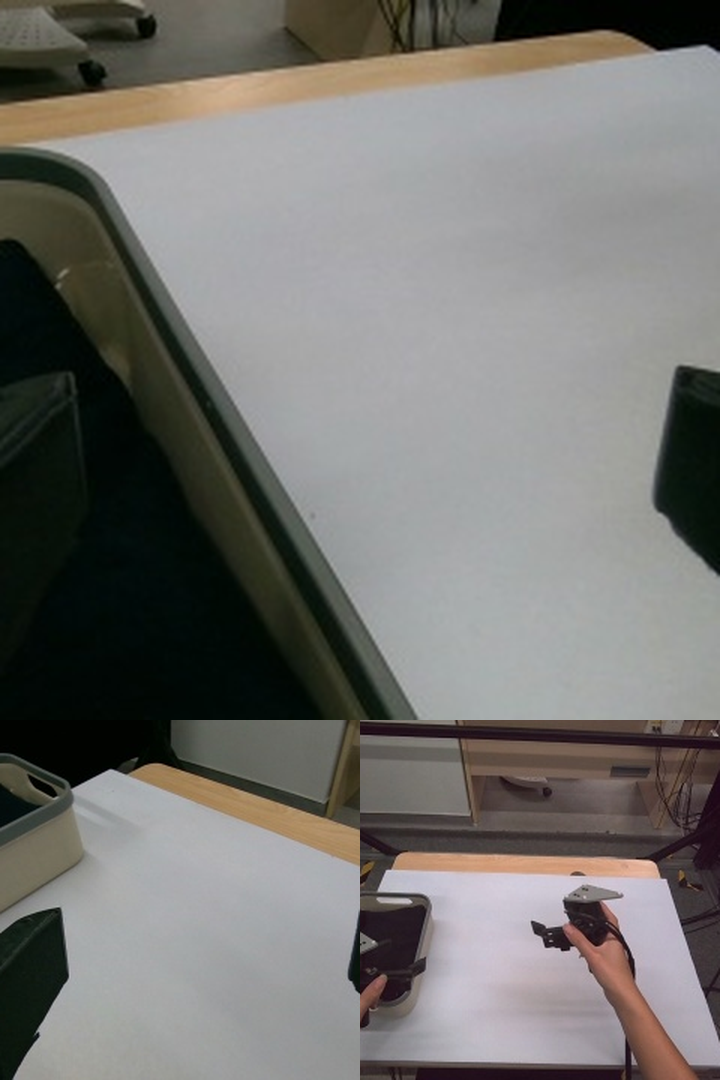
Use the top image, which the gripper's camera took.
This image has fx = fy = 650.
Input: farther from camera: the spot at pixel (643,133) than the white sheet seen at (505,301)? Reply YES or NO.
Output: YES
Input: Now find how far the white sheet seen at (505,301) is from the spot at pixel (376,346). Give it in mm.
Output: 80 millimetres
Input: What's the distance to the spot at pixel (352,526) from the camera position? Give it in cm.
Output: 23.8 centimetres
